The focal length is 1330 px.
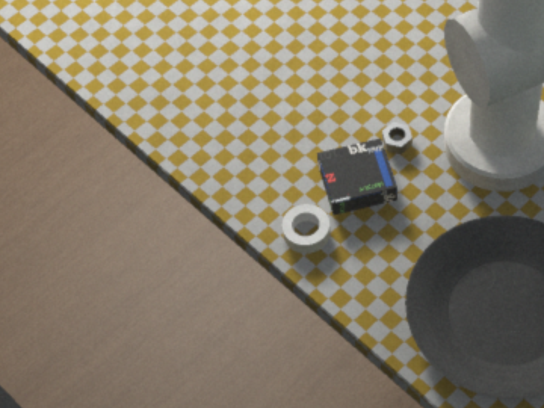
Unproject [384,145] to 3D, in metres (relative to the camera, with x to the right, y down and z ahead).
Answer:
(0.134, -0.069, 1.586)

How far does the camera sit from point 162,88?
1.658 metres

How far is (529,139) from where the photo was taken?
4.978 feet

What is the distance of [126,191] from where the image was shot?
2.670 m

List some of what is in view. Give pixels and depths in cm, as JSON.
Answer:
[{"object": "box", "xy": [357, 176], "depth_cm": 153.4}, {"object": "plate", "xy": [508, 307], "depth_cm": 145.6}, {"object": "nut", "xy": [396, 130], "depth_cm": 158.6}]

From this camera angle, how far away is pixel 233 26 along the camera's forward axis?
1.702m

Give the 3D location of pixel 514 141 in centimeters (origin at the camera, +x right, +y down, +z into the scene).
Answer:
(27.5, -7.1, 150.1)

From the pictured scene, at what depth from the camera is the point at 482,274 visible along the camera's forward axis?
148.0 centimetres

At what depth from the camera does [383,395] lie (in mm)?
2395

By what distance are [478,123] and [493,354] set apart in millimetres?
262

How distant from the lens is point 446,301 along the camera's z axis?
1465 millimetres

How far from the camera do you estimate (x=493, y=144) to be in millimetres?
1508

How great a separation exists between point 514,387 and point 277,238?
323mm
